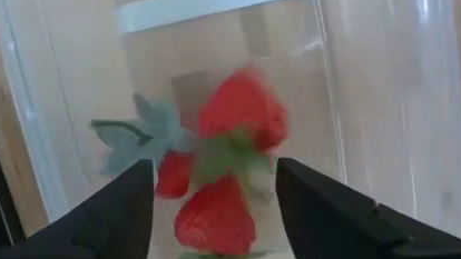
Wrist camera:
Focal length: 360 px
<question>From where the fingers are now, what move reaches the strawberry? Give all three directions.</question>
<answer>It needs 0.3 cm right, 3.0 cm down and 1.8 cm forward.</answer>
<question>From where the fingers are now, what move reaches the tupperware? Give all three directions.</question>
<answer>It needs 6.7 cm right, 1.9 cm up and 4.0 cm forward.</answer>
